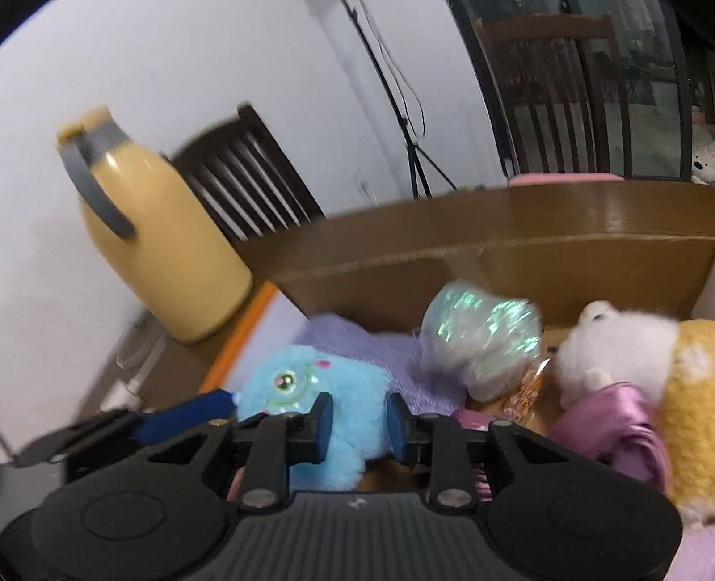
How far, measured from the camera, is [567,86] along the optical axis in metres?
0.892

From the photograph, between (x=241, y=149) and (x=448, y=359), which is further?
(x=241, y=149)

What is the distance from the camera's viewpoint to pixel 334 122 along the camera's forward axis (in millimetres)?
1240

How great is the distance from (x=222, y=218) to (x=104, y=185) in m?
0.505

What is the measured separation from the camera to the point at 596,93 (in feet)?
2.770

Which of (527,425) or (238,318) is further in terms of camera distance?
(238,318)

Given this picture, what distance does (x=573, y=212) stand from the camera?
265 millimetres

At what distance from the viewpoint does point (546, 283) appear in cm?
17.7

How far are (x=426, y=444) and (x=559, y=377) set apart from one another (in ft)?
0.333

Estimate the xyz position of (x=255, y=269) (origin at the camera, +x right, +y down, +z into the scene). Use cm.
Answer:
(-14.5, -7.5, 44.7)

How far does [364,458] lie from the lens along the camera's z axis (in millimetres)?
165

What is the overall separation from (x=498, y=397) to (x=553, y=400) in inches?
1.35

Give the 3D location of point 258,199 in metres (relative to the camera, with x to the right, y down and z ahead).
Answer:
(-0.275, -0.339, 0.833)

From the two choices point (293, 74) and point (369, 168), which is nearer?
point (293, 74)

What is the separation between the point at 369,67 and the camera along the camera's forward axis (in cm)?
125.6

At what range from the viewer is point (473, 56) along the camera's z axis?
3.612 feet

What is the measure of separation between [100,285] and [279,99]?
2.840 feet

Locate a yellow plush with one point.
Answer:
(688, 403)
